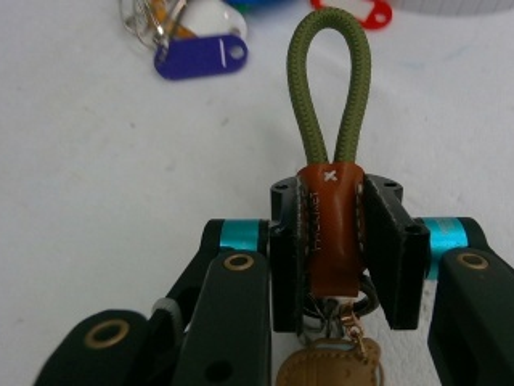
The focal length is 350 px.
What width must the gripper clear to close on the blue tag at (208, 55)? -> That'd be about 1.9 cm.
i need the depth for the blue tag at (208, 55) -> Around 17.5 cm.
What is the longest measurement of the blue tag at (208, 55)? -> I make the blue tag at (208, 55) about 4.7 cm.
